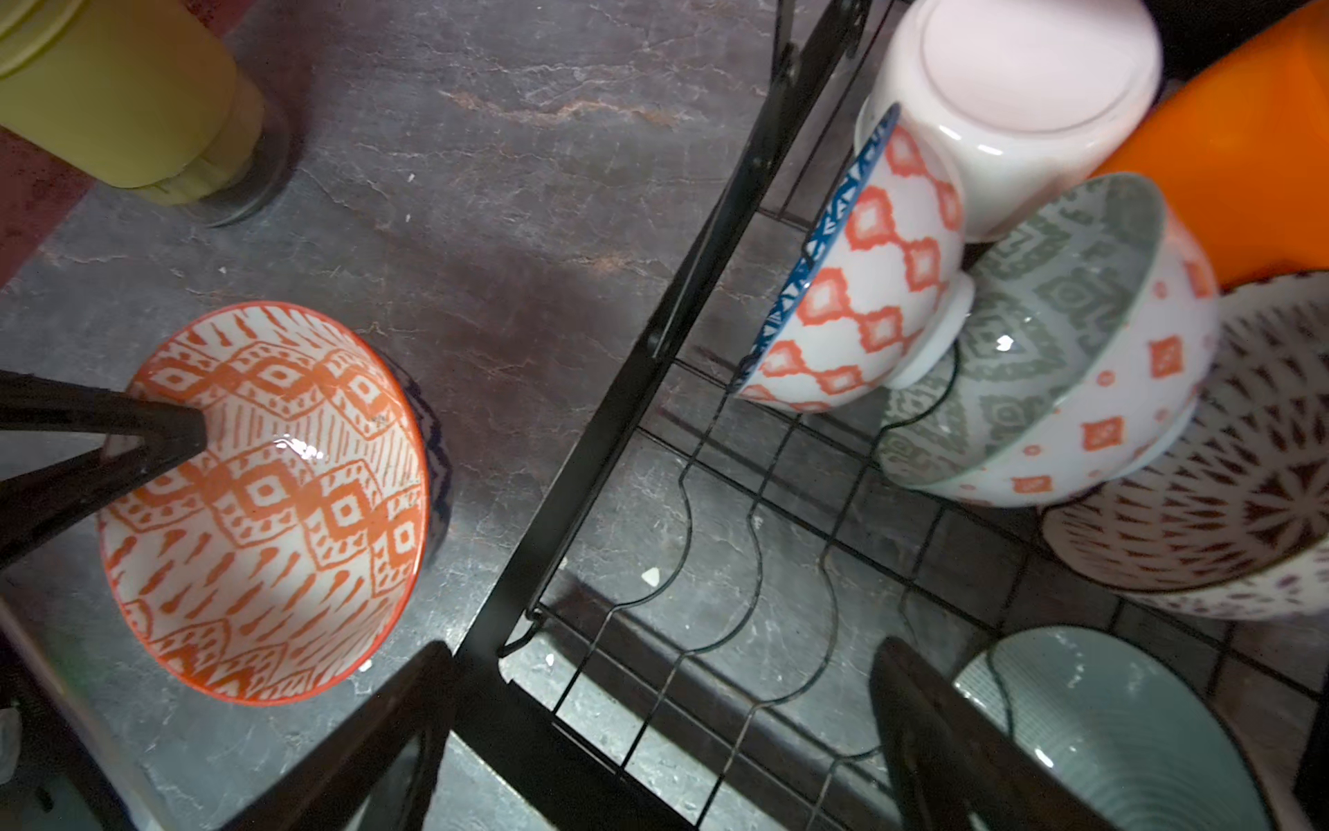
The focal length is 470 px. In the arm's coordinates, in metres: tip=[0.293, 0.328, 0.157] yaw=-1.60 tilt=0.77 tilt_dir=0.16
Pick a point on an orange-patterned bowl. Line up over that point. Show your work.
Orange-patterned bowl: pixel (265, 549)
Going straight down, the gripper lands at: (703, 600)
Offset right in the image ≈ -0.164 m
Offset up in the image ≈ 0.022 m
Image right, in the arm's axes = (cos(yaw), sin(yaw)) = (cos(-1.60), sin(-1.60)) = (-0.029, -1.000)
Image up, in the arm's axes = (-sin(yaw), cos(yaw)) = (1.000, -0.029)
Move = offset right × image right + offset up × image up = -0.164 × (-0.029, -1.000) + 0.022 × (1.000, -0.029) = (0.027, 0.163) m
Goal = tip + move = (0.293, 0.328) + (0.027, 0.163) = (0.320, 0.491) m
Distance to move = √(0.027² + 0.163²) = 0.165 m
Lined up before the move (within 0.02 m)? 0.165 ≥ 0.02, so no
